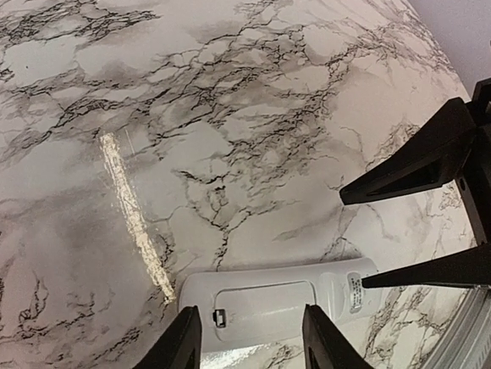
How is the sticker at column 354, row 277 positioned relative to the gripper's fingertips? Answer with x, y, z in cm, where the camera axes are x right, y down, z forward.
[6.8, 1.7, 7.8]
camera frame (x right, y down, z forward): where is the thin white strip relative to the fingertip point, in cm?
[-7.0, -3.6, 5.9]
